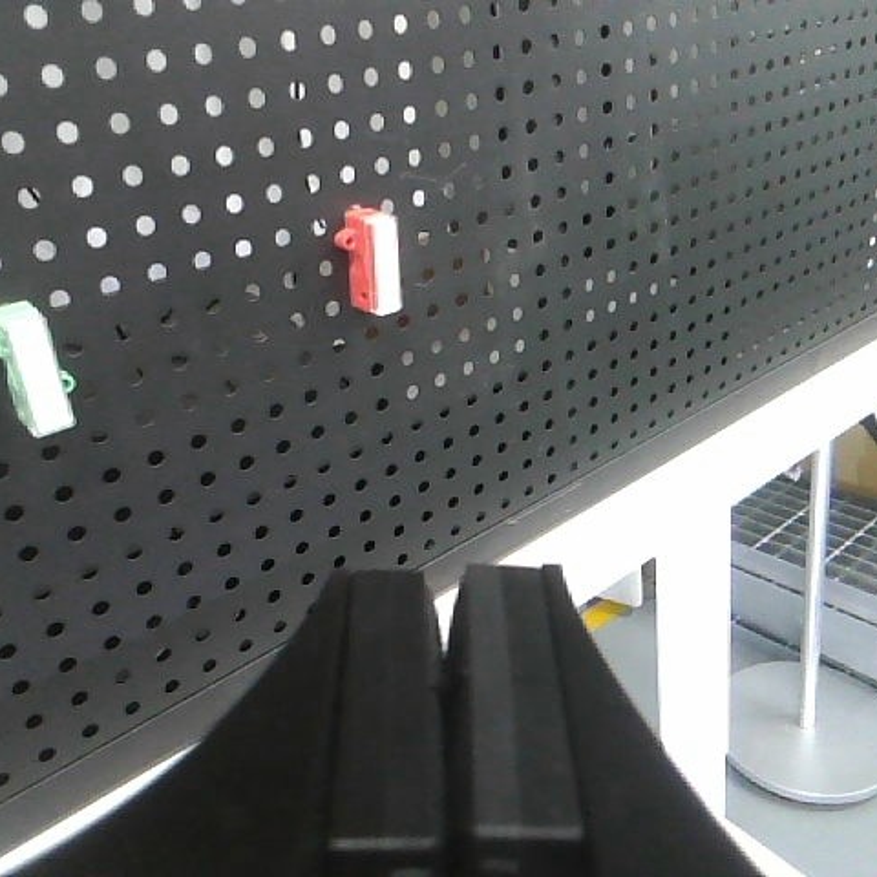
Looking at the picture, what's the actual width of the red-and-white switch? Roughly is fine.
2 cm
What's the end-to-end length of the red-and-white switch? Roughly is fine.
4 cm
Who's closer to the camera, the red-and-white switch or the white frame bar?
The red-and-white switch
